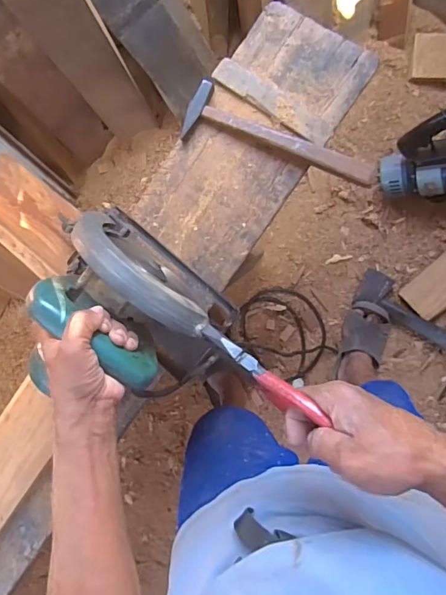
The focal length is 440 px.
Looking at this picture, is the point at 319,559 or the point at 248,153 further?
the point at 248,153

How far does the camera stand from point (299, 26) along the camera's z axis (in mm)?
602

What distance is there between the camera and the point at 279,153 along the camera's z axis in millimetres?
621

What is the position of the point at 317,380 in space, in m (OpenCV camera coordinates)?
(0.255, 0.220, 1.281)

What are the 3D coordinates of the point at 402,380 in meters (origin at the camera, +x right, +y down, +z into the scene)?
(0.479, 0.214, 1.273)

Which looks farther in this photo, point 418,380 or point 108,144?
point 418,380

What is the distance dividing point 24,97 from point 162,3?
328mm

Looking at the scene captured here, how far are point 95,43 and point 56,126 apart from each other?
10.29 inches

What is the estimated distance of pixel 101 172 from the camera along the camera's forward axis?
1.107 m

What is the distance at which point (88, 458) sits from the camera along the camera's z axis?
41.3 centimetres

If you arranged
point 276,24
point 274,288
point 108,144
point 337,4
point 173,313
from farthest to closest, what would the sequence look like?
point 274,288
point 108,144
point 337,4
point 276,24
point 173,313

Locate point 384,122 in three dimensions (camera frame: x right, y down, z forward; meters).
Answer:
(0.404, -0.445, 1.106)

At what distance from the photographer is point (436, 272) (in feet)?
3.907

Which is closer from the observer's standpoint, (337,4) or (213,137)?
(213,137)

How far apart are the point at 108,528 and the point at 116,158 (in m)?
0.921

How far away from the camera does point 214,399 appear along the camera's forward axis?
1289 millimetres

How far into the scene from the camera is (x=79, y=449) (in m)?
0.411

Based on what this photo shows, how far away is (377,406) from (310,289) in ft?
2.882

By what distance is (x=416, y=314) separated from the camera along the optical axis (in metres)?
1.202

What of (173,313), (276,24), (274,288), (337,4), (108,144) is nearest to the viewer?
(173,313)

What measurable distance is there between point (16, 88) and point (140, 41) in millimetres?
258

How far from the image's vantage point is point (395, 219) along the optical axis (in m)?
1.168

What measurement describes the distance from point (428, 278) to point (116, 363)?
0.995 m
